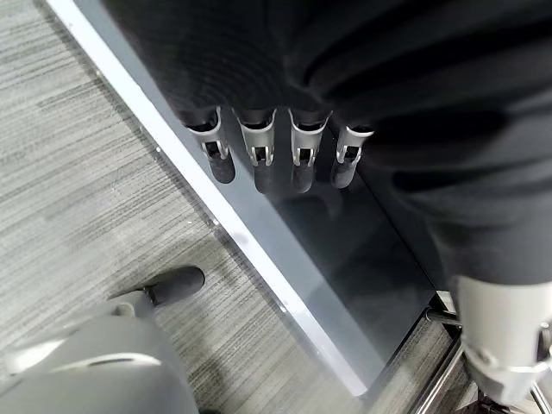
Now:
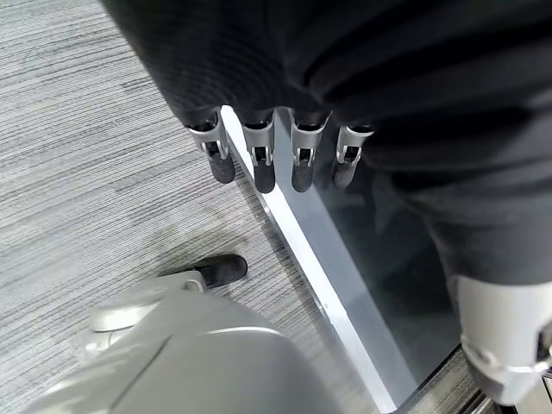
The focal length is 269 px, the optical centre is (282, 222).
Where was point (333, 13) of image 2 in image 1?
on the gripper
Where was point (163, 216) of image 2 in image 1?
[103, 238]
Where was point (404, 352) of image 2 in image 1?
[367, 333]
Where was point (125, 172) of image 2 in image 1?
[53, 198]
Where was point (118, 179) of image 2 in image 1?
[47, 206]
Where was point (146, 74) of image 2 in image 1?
[62, 89]
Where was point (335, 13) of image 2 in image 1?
on the gripper
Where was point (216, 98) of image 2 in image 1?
on the gripper
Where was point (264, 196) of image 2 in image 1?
[205, 202]
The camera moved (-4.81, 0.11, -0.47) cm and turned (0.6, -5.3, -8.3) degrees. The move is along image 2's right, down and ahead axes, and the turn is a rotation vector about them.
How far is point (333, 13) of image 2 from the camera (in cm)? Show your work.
Match in image 1: it moves with the camera, so can't triangulate
Depth by eye ≈ 4.7 cm
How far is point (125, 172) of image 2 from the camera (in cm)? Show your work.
Match in image 1: (53, 198)
Lens distortion: small
Without the rotation = (53, 198) rotated by (-0.6, 5.3, 8.3) degrees = (98, 174)
Parallax in x = 98 − 125 = -27 px
Pixels from centre = 98 − 282 = -184 px
Depth = (focal length × move right − pixels from centre × move ahead) / parallax = (269 × (-4.81) − (-184) × (-0.47)) / (-27) = (-1293.89 − 86.48) / (-27) = -1380.37 / (-27) = 51.1 cm
